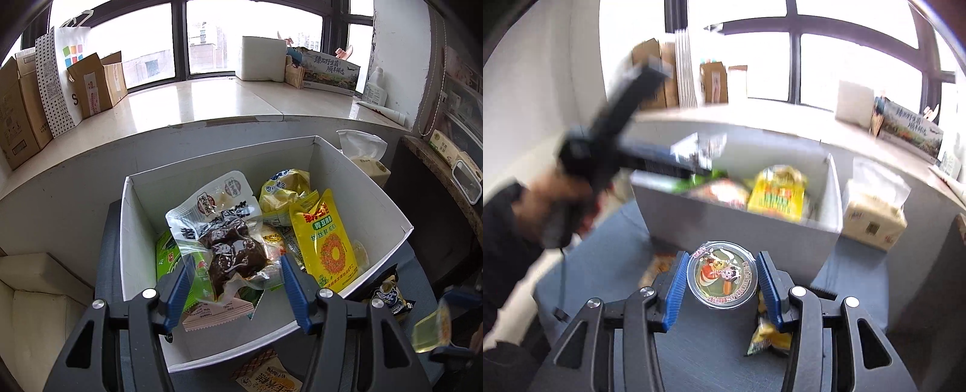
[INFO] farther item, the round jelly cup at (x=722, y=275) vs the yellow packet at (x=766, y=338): yellow packet
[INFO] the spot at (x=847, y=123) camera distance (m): 0.54
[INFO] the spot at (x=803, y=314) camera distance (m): 0.06
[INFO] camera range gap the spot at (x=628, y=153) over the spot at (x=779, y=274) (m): 0.04
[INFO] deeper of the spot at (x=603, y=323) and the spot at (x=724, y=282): spot at (x=724, y=282)
